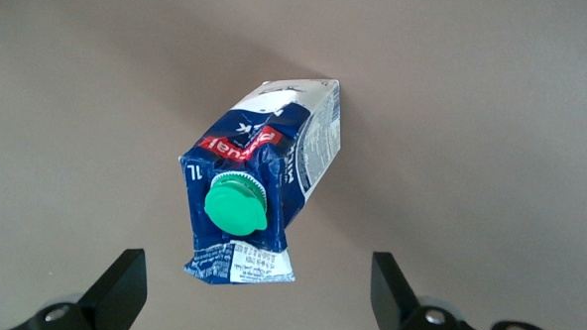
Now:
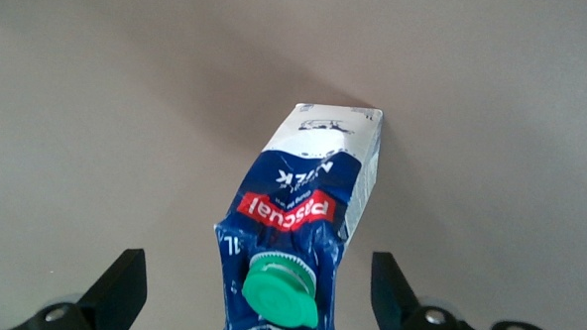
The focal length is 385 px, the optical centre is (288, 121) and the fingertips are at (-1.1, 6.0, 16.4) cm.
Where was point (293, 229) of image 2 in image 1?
[246, 158]
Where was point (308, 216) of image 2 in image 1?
[257, 144]
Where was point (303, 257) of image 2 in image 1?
[253, 173]
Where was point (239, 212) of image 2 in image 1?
[200, 147]
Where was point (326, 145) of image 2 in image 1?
[281, 101]
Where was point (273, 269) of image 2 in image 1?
[227, 183]
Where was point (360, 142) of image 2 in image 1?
[311, 98]
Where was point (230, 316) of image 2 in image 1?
[197, 233]
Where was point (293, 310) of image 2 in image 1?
[247, 217]
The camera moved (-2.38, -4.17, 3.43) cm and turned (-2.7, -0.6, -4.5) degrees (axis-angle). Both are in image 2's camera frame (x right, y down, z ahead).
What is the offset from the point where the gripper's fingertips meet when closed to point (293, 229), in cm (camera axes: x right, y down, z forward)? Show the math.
Same point in image 1: (246, 158)
Lens distortion: small
Without the rotation = (246, 158) rotated by (2.7, 0.6, 4.5) degrees = (248, 137)
Shift in y = 137 - 229 = -92 px
Pixels from centre = 137 - 121 = 16 px
Depth = (focal length * move down - pixels from centre * move ahead) / shift = (385 * (-4.17) - 16 * 3.43) / (-92) = (-1605.45 - 54.88) / (-92) = -1660.33 / (-92) = 18.0 cm
Right of the camera = (x - centre x) * depth / focal length = (293 - 288) * 18.0 / 385 = 0.2 cm
Down from the camera = (y - centre y) * depth / focal length = (229 - 121) * 18.0 / 385 = 5.0 cm
From the fingertips = (right, down, depth) - fingertips = (0.2, 5.0, 18.0) - (-1.1, 6.0, 16.4) = (1.3, -1.0, 1.6) cm
Would closing now pinch that exact spot? no
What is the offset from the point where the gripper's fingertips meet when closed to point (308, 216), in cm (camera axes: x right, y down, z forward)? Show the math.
Same point in image 1: (257, 144)
Lens distortion: small
Without the rotation = (257, 144) rotated by (2.7, 0.6, 4.5) degrees = (260, 123)
Shift in y = 123 - 216 = -93 px
Pixels from centre = 123 - 121 = 2 px
Depth = (focal length * move down - pixels from centre * move ahead) / shift = (385 * (-4.17) - 2 * 3.43) / (-93) = (-1605.45 - 6.86) / (-93) = -1612.31 / (-93) = 17.3 cm
Right of the camera = (x - centre x) * depth / focal length = (308 - 288) * 17.3 / 385 = 0.9 cm
Down from the camera = (y - centre y) * depth / focal length = (216 - 121) * 17.3 / 385 = 4.3 cm
From the fingertips = (right, down, depth) - fingertips = (0.9, 4.3, 17.3) - (-1.1, 6.0, 16.4) = (2.0, -1.7, 0.9) cm
Would closing now pinch that exact spot? maybe
